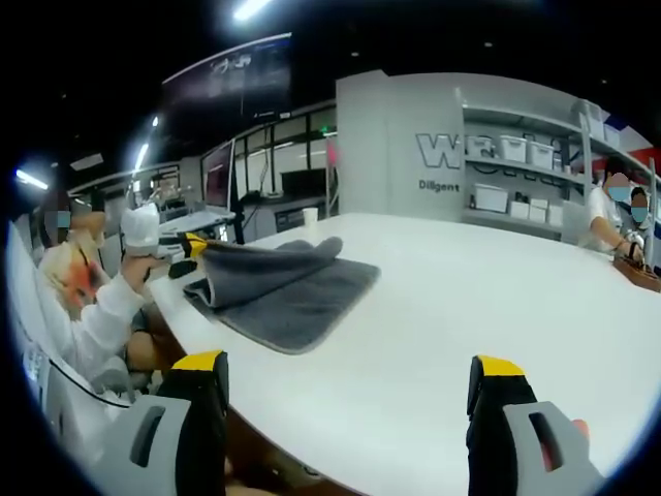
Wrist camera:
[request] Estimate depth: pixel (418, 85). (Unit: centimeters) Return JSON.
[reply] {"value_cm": 209.1}
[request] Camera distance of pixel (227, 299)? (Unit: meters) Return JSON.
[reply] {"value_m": 0.349}
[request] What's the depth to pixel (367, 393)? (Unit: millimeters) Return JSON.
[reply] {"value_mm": 201}
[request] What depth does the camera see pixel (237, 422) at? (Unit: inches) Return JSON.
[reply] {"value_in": 6.3}
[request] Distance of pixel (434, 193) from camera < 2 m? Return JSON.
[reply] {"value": false}
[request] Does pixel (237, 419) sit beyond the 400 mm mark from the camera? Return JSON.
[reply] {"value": false}
